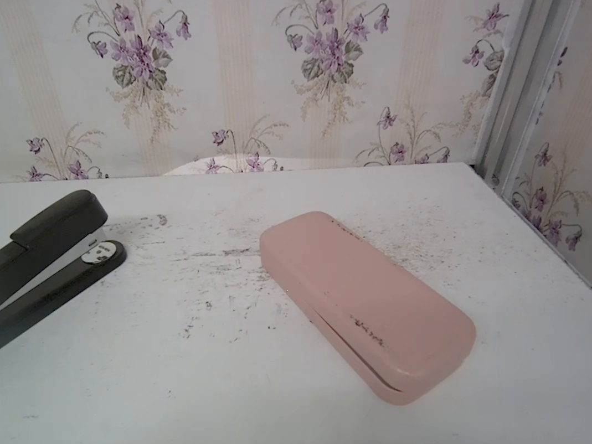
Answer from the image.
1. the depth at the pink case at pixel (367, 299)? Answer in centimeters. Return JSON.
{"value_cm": 24.3}
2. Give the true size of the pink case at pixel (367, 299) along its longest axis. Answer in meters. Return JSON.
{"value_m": 0.159}
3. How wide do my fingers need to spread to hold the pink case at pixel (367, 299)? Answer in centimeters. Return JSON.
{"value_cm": 7.1}
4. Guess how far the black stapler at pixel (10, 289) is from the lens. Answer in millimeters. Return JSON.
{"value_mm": 258}
